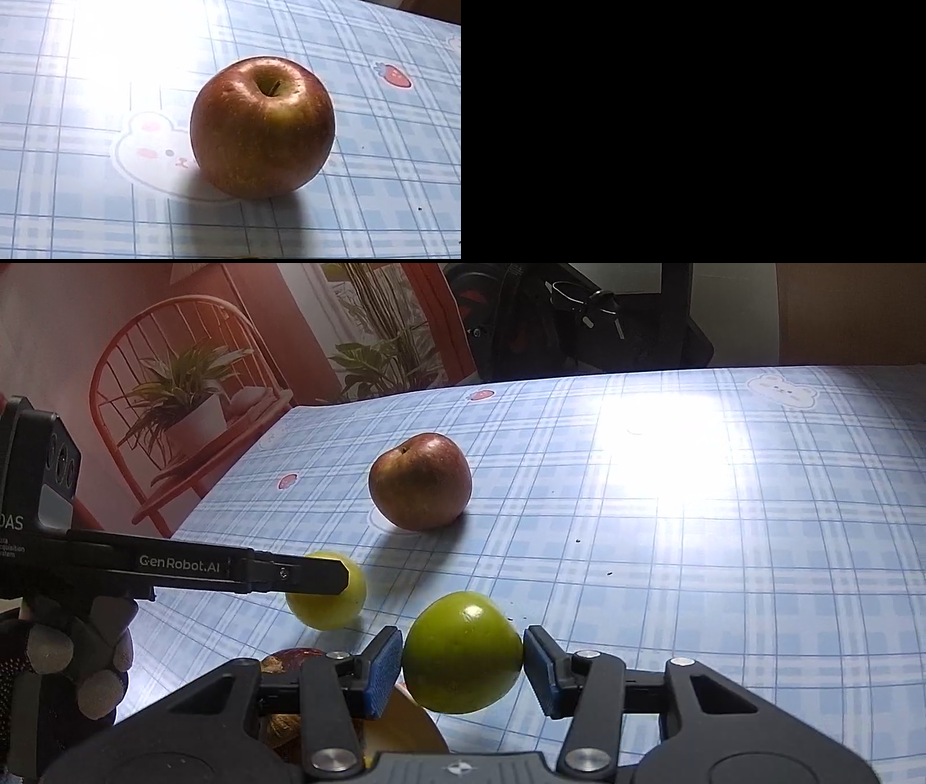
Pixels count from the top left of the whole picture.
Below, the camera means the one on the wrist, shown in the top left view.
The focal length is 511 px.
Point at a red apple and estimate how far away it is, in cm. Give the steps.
Location: (263, 126)
Endpoints: (190, 137), (334, 118)
Apparent size = sqrt((334 - 190)^2 + (137 - 118)^2) = 145 px
Physical size: about 6.2 cm
Depth = focal length * physical size / apparent size = 511 * 6.2 / 145 = 21.8 cm
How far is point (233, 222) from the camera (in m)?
0.233
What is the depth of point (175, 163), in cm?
24.3
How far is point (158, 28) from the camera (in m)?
0.303
